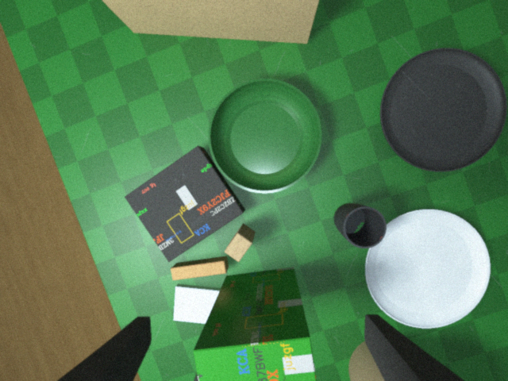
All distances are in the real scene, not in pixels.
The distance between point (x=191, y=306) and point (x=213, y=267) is 6.2 cm.
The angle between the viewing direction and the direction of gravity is 5°.
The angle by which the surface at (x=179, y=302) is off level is 1°.
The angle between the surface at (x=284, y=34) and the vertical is 0°.
